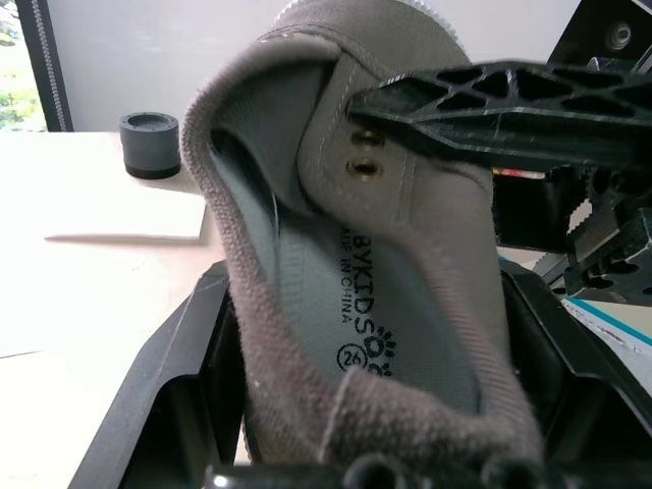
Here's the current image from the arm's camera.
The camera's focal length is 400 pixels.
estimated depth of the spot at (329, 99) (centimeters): 8.5
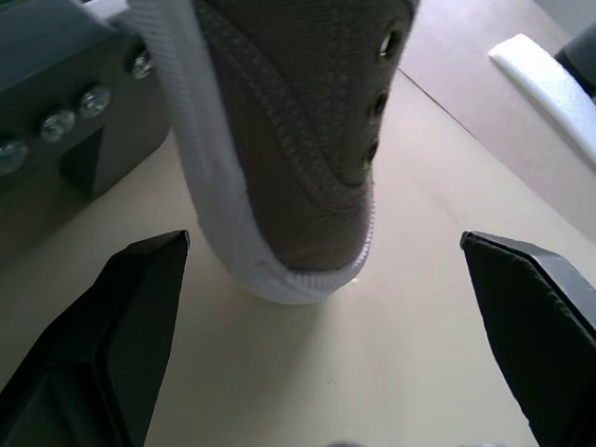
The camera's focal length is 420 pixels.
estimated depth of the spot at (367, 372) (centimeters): 15.9
